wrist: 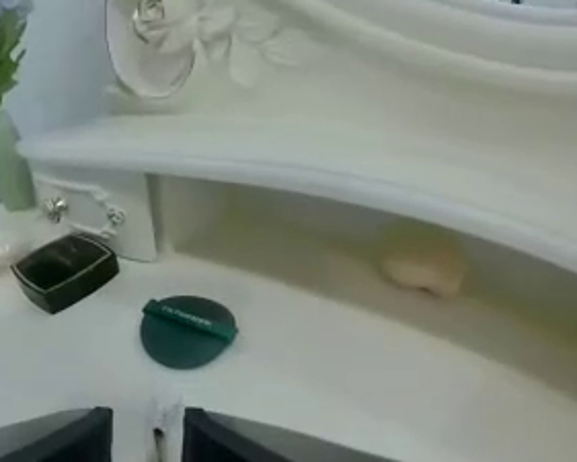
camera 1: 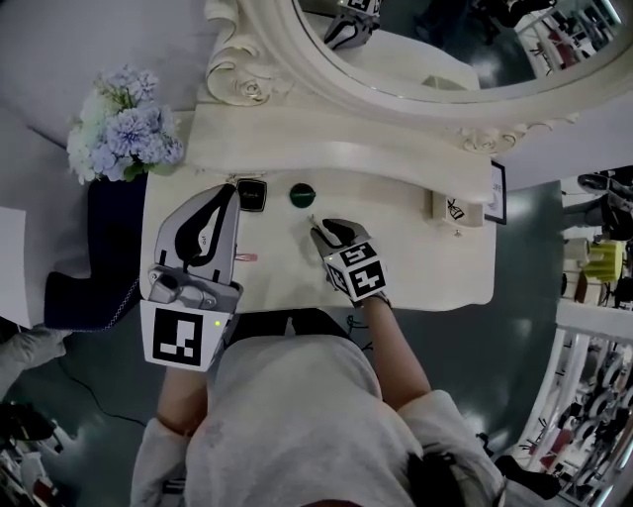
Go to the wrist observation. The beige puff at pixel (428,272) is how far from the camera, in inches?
9

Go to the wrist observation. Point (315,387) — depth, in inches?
6

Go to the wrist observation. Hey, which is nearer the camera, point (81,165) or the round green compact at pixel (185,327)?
round green compact at pixel (185,327)

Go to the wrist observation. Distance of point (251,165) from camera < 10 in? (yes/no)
yes

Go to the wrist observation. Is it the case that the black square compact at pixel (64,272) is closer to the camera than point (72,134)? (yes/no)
yes

